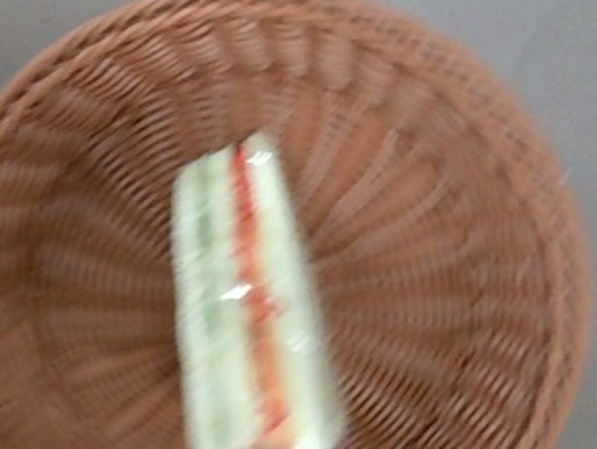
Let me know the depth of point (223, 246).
33 cm
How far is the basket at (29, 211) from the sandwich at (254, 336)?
14 cm
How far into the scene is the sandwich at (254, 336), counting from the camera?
30 cm
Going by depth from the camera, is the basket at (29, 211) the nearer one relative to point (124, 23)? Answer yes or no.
no
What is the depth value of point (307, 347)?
30 cm
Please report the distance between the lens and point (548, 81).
39 cm
